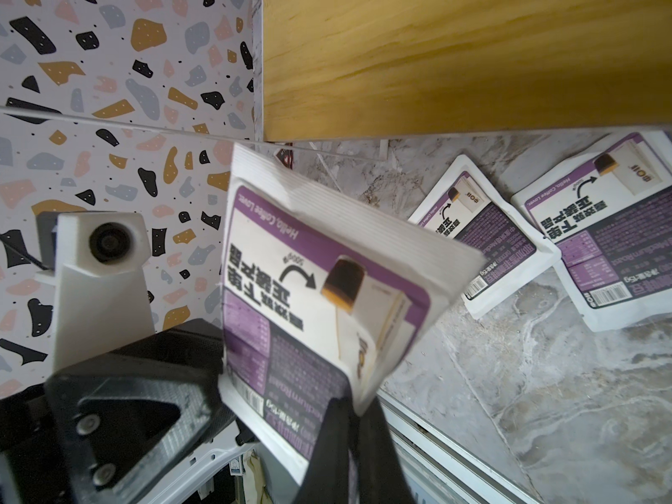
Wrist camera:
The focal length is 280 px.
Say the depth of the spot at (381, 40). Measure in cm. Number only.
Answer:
13.9
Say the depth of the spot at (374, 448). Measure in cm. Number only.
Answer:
6.9
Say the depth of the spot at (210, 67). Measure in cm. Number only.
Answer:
58.2
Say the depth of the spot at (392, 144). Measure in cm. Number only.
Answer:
33.7
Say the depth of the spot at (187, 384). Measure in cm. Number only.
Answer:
11.3
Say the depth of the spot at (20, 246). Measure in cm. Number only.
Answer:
47.5
